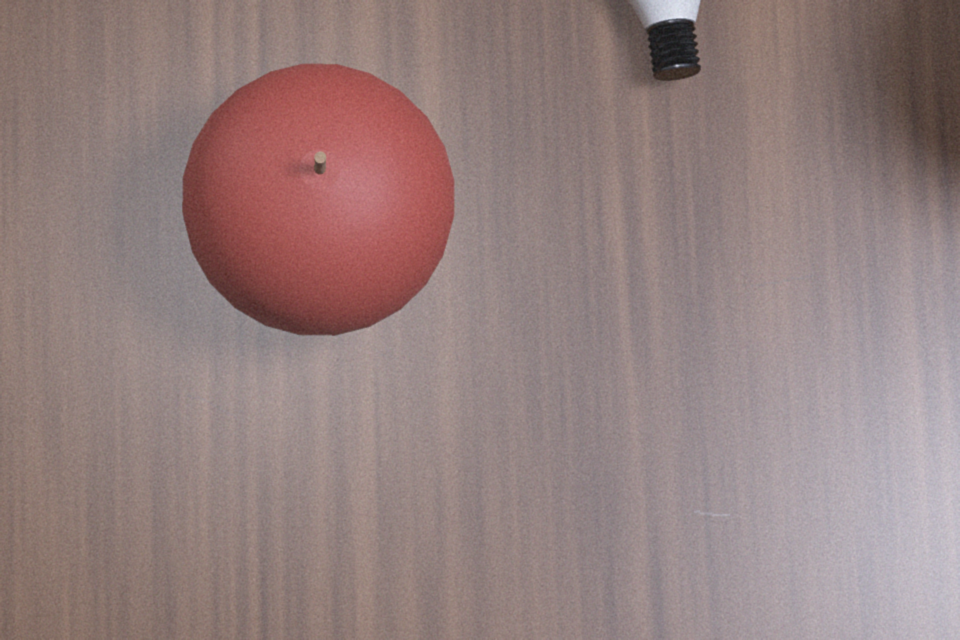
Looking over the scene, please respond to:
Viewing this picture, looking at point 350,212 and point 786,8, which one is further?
point 786,8

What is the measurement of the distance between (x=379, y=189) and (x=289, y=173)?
0.02 m

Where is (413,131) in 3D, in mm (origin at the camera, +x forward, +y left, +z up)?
(568, 15, 42)

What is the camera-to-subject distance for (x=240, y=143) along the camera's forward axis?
56.0cm

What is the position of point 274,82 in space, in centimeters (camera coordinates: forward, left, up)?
(56.8, 4.5, 5.2)

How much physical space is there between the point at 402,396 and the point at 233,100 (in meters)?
0.08

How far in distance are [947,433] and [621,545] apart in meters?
0.08

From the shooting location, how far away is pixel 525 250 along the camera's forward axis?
61.4cm

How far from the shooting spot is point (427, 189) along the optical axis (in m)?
0.57

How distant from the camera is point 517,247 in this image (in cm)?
61.4

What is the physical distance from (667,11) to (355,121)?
0.301 feet

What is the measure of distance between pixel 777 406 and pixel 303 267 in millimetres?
125

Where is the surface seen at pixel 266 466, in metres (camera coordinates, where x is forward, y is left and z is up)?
(0.600, 0.050, -0.034)

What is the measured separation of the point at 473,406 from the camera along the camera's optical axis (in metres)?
0.61

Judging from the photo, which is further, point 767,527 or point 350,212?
point 767,527

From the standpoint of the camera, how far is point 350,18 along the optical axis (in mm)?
621

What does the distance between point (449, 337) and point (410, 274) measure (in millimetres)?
43

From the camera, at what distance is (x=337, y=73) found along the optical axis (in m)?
0.57

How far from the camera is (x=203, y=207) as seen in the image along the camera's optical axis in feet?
1.85

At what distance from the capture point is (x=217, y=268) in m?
0.57

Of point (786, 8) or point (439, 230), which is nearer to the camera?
point (439, 230)
